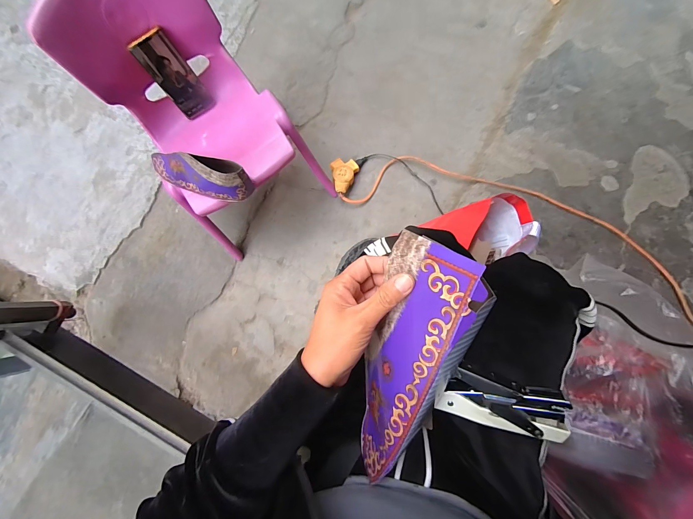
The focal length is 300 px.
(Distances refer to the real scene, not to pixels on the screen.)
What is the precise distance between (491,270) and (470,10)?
3.027ft

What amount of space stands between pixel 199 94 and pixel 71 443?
0.966 m

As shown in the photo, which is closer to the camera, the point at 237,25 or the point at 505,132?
the point at 505,132

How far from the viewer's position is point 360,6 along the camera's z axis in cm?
90.6

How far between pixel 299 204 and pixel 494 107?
60.5 cm

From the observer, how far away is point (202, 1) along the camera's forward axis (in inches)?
20.97

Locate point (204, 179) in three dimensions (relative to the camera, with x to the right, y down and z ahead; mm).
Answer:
(-271, -154, 576)

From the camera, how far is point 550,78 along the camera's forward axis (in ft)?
2.628

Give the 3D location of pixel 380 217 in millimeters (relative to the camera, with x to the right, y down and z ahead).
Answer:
(93, -118, 839)

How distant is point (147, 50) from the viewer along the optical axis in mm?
556

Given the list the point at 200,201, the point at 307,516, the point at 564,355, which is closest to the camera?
the point at 307,516

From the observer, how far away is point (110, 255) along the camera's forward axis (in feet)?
2.946

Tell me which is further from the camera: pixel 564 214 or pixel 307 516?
pixel 564 214

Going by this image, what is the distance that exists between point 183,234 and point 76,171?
14.93 inches

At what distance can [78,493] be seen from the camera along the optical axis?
0.789 meters

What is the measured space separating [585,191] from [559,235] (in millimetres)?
141

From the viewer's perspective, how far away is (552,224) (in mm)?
753

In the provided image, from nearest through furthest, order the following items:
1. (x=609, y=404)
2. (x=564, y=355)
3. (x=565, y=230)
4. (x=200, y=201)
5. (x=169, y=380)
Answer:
(x=564, y=355) < (x=609, y=404) < (x=200, y=201) < (x=565, y=230) < (x=169, y=380)

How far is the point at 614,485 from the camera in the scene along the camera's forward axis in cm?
50.5

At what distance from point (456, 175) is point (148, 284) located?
916 millimetres

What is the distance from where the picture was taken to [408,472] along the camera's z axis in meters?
0.334

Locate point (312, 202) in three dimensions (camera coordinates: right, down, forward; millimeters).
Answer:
(-98, -163, 858)

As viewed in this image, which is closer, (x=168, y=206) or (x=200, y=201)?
(x=200, y=201)
